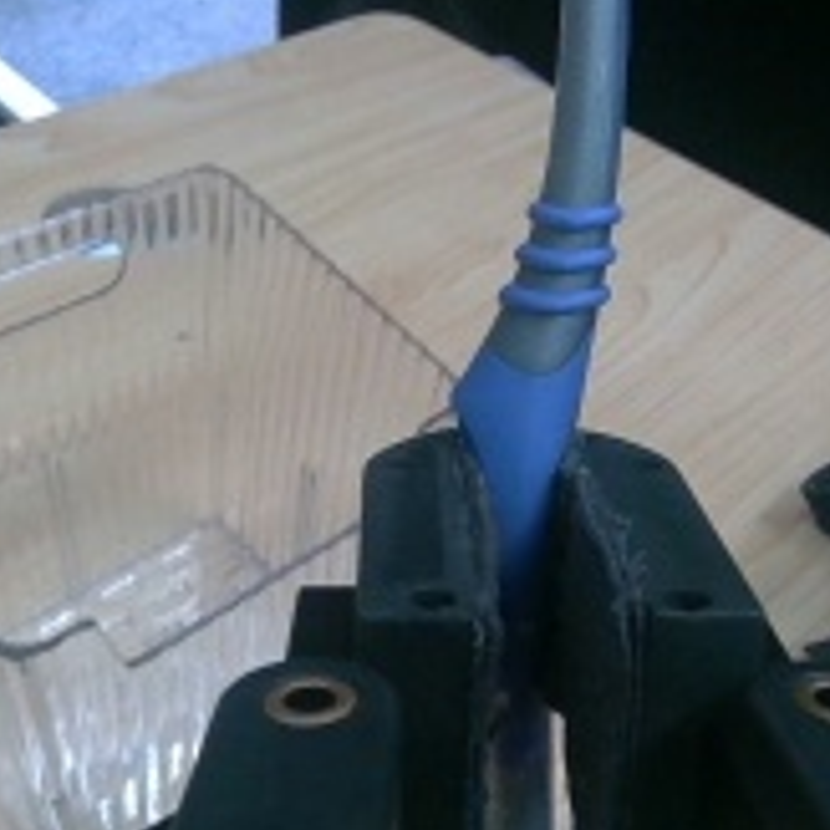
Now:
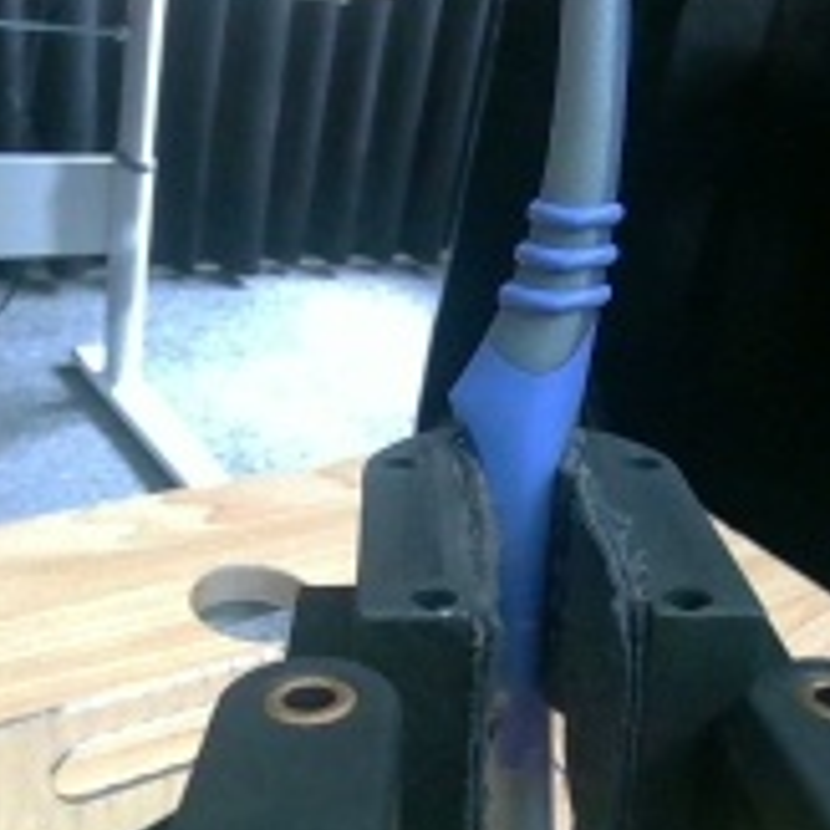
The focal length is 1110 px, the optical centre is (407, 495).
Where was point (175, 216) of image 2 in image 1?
out of view
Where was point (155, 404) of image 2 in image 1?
[4, 71]
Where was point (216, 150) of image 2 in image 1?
out of view
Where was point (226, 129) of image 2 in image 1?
out of view
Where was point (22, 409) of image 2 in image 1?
out of view
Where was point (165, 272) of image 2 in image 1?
out of view
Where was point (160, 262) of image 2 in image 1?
out of view
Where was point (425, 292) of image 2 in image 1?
out of view
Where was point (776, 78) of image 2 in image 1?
out of view
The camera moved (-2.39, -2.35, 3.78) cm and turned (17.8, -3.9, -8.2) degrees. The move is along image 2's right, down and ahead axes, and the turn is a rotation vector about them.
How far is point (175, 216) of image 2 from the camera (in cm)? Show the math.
Match in image 1: out of view, so can't triangulate
Depth ≈ 225.7 cm
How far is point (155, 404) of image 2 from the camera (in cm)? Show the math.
Match in image 1: (4, 71)
Lens distortion: small
Without the rotation = (4, 71) rotated by (-17.8, 3.9, 8.2) degrees = (148, 396)
Shift in y = 396 − 404 = -8 px, too small to triangulate
Depth ≈ 173.4 cm
